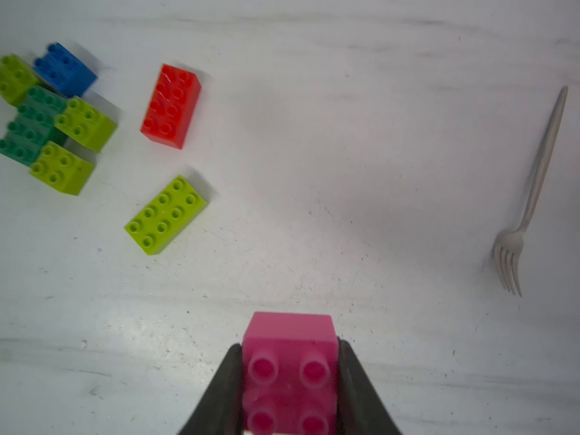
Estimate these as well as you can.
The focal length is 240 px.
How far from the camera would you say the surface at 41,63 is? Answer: 21.7 cm
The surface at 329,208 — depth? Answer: 24.3 cm
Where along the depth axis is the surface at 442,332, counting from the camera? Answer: 23.9 cm
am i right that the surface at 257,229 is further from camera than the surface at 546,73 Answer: no
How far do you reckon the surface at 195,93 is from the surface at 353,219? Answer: 19.3 cm
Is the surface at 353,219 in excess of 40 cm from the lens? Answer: no
